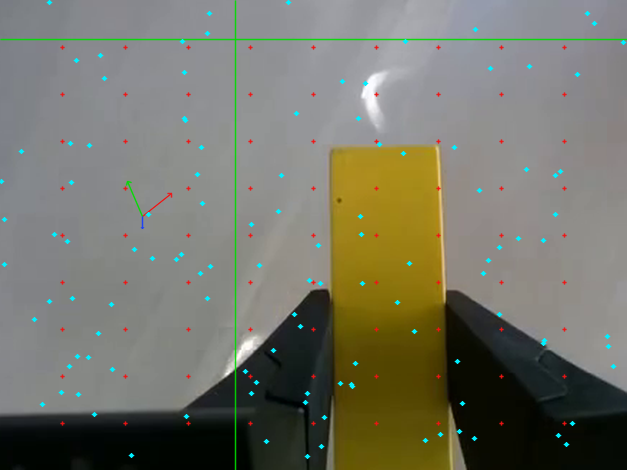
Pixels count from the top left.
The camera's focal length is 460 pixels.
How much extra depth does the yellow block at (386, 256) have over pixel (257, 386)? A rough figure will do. 34 mm
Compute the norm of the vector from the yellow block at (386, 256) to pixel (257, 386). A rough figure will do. 44 mm
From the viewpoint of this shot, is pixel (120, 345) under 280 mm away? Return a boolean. true
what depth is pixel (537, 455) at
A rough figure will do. 62 mm
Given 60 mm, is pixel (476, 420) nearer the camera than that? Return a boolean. false
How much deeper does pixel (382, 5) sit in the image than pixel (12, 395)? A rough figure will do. 51 mm
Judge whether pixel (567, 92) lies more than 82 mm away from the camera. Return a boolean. true
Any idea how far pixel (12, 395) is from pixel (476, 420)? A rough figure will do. 128 mm
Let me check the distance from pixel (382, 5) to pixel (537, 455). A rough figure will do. 179 mm
